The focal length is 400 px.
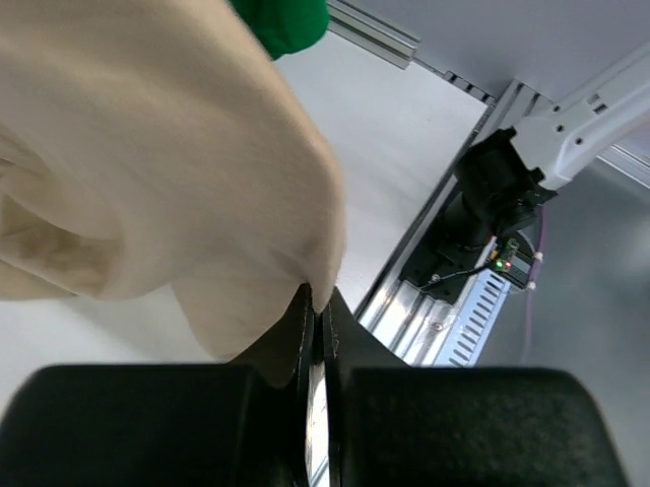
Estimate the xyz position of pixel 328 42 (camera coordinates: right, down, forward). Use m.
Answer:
(0.003, -0.316, 0.605)

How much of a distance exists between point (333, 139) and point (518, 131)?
239mm

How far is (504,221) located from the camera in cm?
37.4

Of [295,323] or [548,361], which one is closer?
[295,323]

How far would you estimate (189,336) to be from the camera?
1.268ft

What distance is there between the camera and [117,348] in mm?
372

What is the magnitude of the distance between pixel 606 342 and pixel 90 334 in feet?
1.835

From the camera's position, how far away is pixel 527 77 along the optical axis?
61.1 cm

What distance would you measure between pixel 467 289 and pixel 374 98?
300 millimetres

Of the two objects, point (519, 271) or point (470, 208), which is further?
point (519, 271)

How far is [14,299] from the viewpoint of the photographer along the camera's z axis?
37.4 cm

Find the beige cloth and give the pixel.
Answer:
(152, 152)

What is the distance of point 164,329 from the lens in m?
0.386

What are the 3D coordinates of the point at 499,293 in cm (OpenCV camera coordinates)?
(20.2, 5.5, 46.2)

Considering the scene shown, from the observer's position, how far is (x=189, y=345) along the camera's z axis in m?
0.383

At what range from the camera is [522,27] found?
55.5 cm

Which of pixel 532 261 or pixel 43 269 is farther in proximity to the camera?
pixel 532 261

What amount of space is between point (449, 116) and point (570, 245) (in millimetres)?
243
